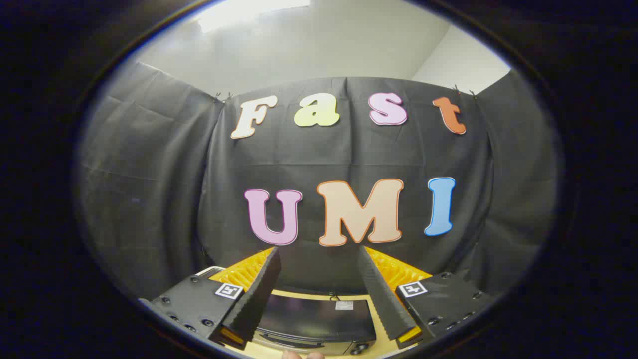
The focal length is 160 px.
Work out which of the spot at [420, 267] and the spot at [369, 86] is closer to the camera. the spot at [420, 267]
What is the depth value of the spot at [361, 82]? 29.9 in
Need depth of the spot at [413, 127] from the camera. 26.4 in
